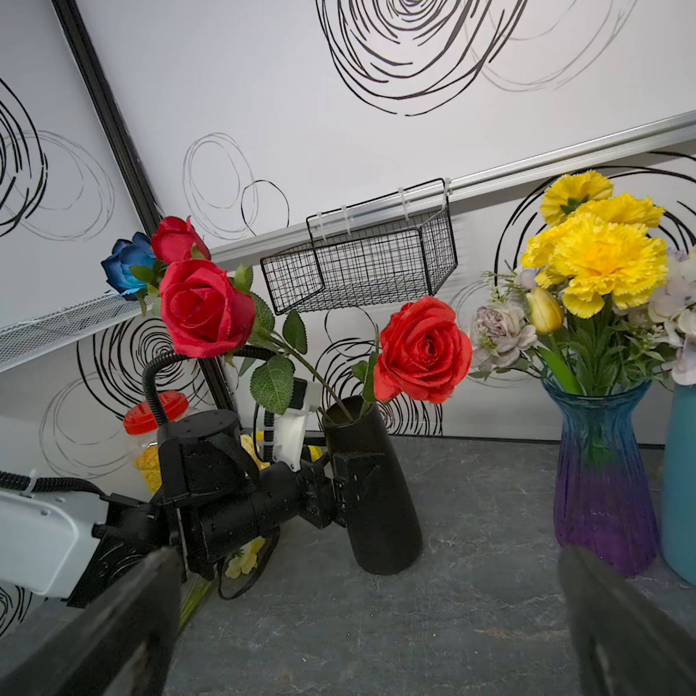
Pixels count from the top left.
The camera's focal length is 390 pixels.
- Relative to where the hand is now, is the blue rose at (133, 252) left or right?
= left
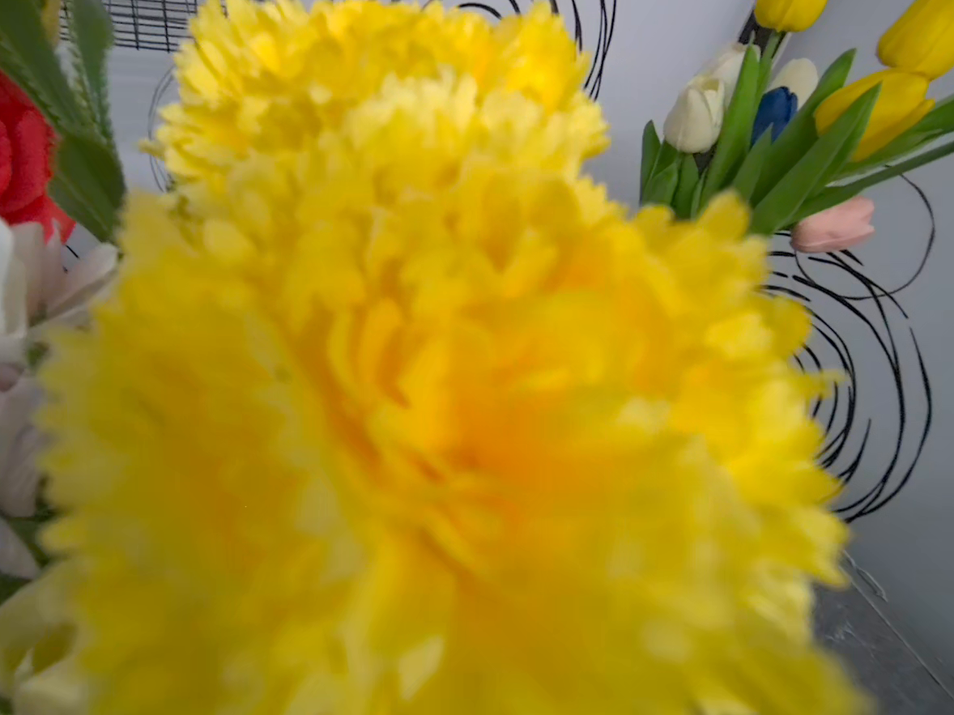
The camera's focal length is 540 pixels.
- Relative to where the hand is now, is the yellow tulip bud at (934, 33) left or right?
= right
